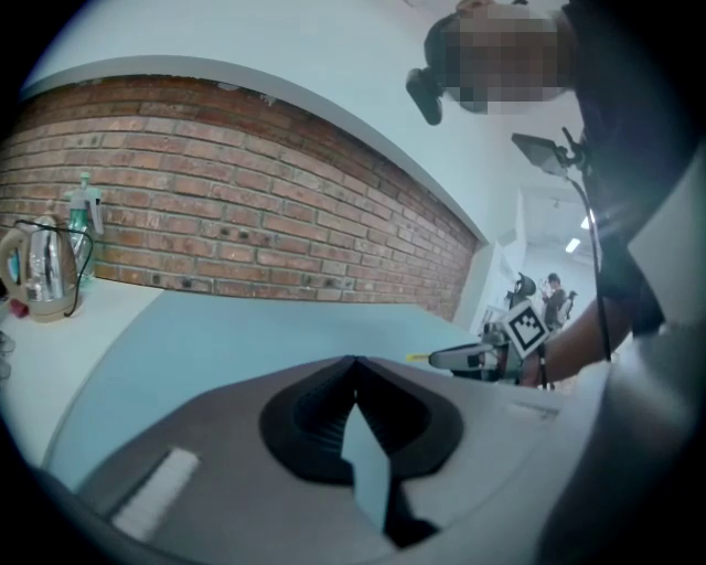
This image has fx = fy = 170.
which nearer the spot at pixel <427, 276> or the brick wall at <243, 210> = brick wall at <243, 210>
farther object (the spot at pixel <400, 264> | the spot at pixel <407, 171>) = spot at pixel <400, 264>
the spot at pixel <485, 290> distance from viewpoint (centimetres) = 141
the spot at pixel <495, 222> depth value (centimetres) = 126
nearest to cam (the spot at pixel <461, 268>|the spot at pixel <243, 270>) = spot at pixel <243, 270>
